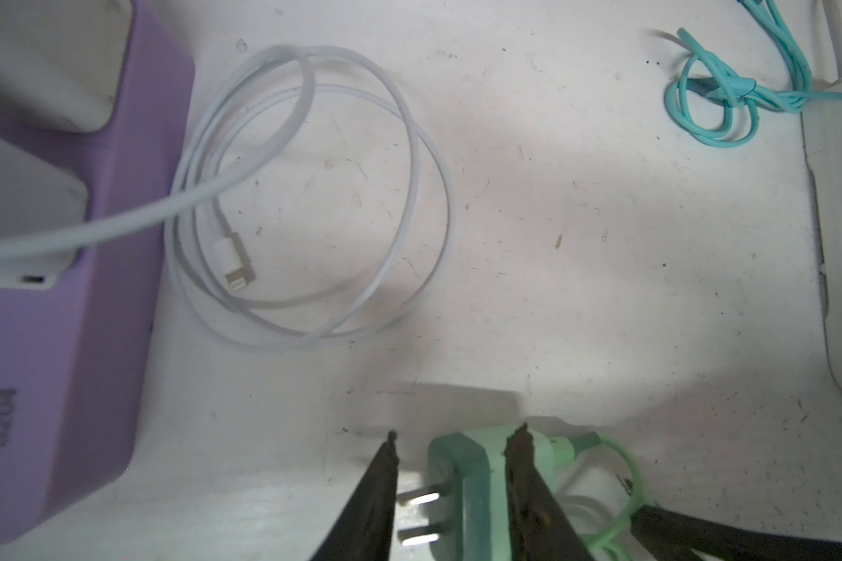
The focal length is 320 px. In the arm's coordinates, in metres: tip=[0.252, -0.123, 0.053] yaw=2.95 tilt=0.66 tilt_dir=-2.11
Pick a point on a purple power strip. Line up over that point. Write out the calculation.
Purple power strip: pixel (73, 365)
Where the gripper would land: (419, 416)
Offset right in the image ≈ -0.103 m
Offset up in the image ≈ 0.027 m
Image right, in the arm's axes = (cos(yaw), sin(yaw)) = (cos(2.95), sin(2.95)) = (-0.982, 0.190)
Image up, in the arm's axes = (-sin(yaw), cos(yaw)) = (-0.190, -0.982)
Move = offset right × image right + offset up × image up = -0.103 × (-0.982, 0.190) + 0.027 × (-0.190, -0.982) = (0.096, -0.046) m
Target = tip + move = (0.252, -0.123) + (0.096, -0.046) = (0.348, -0.169) m
Distance to move = √(0.096² + (-0.046)²) = 0.106 m
Lined up already (within 0.02 m)? 0.106 ≥ 0.02, so no
